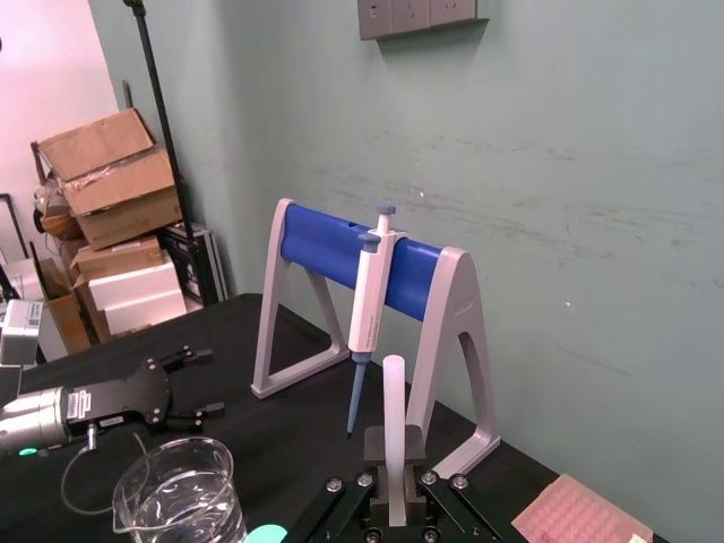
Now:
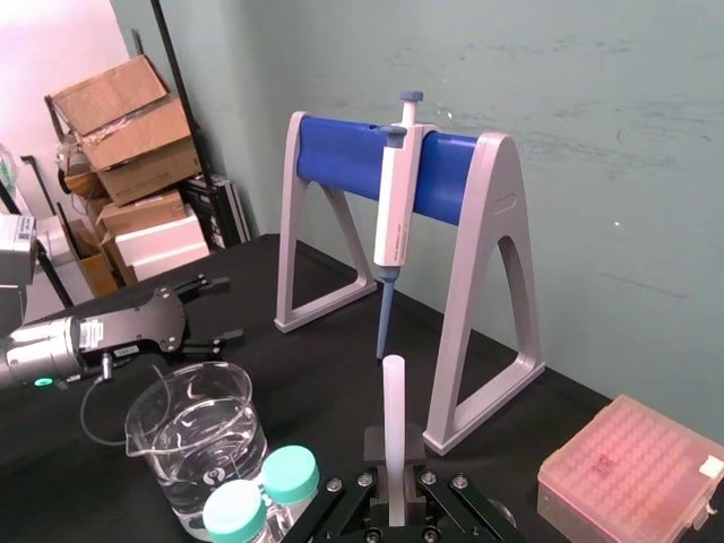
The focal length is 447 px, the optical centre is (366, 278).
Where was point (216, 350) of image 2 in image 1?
[198, 422]
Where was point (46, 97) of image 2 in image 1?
[33, 143]
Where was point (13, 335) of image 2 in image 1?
[6, 406]
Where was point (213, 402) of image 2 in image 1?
[194, 473]
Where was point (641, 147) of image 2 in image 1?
[587, 240]
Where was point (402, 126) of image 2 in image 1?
[377, 234]
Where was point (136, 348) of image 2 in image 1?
[121, 419]
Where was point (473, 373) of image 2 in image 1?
[436, 444]
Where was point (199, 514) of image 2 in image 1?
out of view
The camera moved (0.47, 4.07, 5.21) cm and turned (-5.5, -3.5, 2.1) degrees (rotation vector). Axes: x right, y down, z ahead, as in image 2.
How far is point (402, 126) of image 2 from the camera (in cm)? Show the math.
Match in image 1: (377, 234)
Lens distortion: small
Corrected for the turn = (377, 234) rotated by (5.5, 3.5, -2.1) degrees = (402, 189)
Disparity in y = 189 - 126 = 63 px
Pixels from centre = 189 - 278 = -89 px
Depth = (focal length * move down - pixels from centre * move ahead) / disparity = (447 * 4.07 - (-89) * 5.21) / 63 = (1819.29 - (-463.69)) / 63 = 2282.98 / 63 = 36.2 cm
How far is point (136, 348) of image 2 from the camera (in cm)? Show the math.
Match in image 1: (121, 419)
Lens distortion: small
Corrected for the turn = (121, 419) rotated by (5.5, 3.5, -2.1) degrees = (165, 377)
Disparity in x = 165 - 136 = 29 px
Pixels from centre = 165 - 366 = -201 px
Depth = (focal length * move right - pixels from centre * move ahead) / disparity = (447 * 0.47 - (-201) * 5.21) / 29 = (210.09 - (-1047.21)) / 29 = 1257.3 / 29 = 43.4 cm
